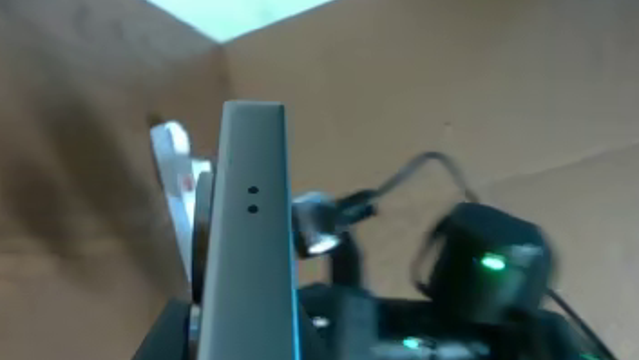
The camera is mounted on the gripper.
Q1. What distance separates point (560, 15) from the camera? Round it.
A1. 103 centimetres from the camera.

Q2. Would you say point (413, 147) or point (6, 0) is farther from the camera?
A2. The farther one is point (413, 147).

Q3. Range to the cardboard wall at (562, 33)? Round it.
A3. About 103 centimetres from the camera.

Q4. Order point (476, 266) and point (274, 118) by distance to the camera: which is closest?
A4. Should be point (274, 118).

